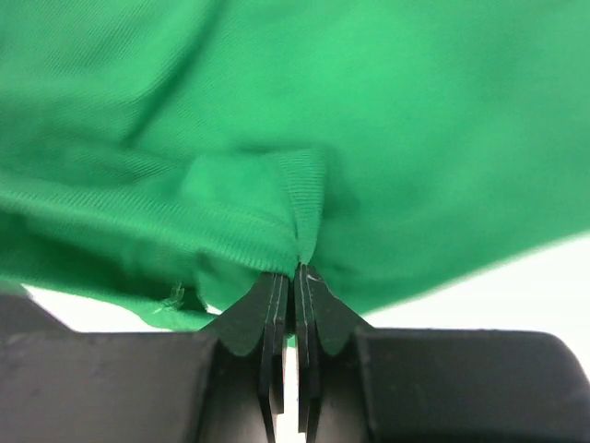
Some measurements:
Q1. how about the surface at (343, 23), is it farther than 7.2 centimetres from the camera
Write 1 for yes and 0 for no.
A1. 1

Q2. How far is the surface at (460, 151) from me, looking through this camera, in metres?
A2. Around 0.189 metres.

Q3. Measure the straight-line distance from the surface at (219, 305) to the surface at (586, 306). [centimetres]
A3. It's about 21.3 centimetres.

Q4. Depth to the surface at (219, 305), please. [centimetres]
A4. It's 18.8 centimetres away.

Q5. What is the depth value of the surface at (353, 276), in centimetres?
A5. The depth is 20.7 centimetres.

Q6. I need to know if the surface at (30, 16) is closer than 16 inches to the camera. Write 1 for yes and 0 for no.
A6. 1

